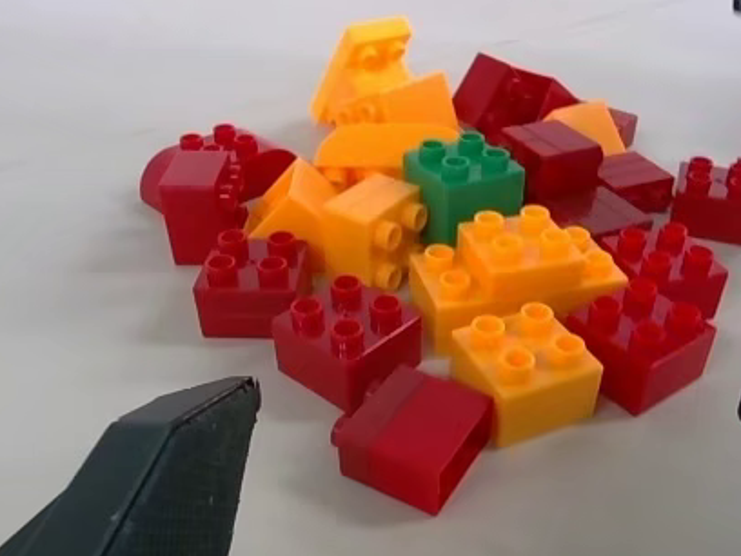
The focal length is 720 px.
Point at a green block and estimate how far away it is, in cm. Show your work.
Position in the image: (471, 177)
Edges: (424, 198), (521, 168)
Apparent size = √((521 − 424)² + (198 − 168)²) = 102 px
Actual size ≈ 3.4 cm
Depth = focal length × actual size ÷ apparent size = 720 × 3.4 ÷ 102 = 24.0 cm
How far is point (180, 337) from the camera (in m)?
0.22
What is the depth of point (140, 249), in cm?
26.1
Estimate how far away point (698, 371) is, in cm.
21.1
